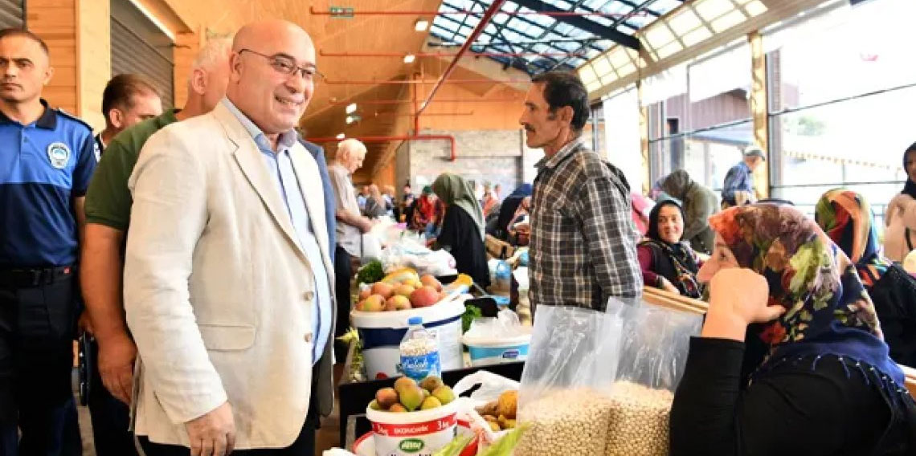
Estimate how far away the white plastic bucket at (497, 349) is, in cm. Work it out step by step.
Edges: (465, 347), (530, 342)
Real span ≈ 23.3 cm
Apparent span = √((530 - 465)² + (347 - 342)²) = 65 px
Focal length ≈ 670 px
Depth = focal length × real span / apparent span = 670 × 23.3 / 65 = 240.2 cm
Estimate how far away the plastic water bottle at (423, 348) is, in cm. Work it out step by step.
Edges: (414, 316), (421, 381)
Real span ≈ 18.3 cm
Apparent span = √((421 - 414)² + (381 - 316)²) = 65 px
Depth = focal length × real span / apparent span = 670 × 18.3 / 65 = 188.6 cm
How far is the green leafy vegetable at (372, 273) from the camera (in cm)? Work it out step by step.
Edges: (356, 274), (385, 274)
Real span ≈ 16.9 cm
Apparent span = 385 - 356 = 29 px
Depth = focal length × real span / apparent span = 670 × 16.9 / 29 = 390.4 cm
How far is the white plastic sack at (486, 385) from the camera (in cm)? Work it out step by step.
Edges: (453, 389), (520, 383)
Real span ≈ 19.1 cm
Apparent span = √((520 - 453)² + (389 - 383)²) = 67 px
Depth = focal length × real span / apparent span = 670 × 19.1 / 67 = 191.0 cm
